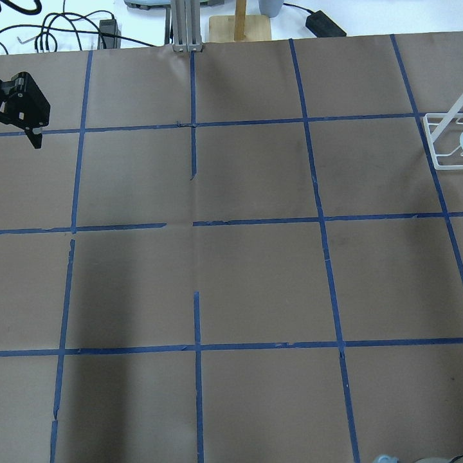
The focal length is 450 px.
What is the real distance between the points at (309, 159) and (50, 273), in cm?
57.1
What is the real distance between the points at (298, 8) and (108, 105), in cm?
61.0
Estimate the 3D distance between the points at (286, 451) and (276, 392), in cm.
8.9
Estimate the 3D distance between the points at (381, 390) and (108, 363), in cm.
46.1
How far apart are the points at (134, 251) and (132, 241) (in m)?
0.021
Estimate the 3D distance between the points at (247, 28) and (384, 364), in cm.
87.7
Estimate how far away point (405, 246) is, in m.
0.840
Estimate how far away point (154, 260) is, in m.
0.860
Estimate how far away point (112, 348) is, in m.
0.794
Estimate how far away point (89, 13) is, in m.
1.242
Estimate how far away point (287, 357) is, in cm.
77.1
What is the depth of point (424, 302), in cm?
79.7
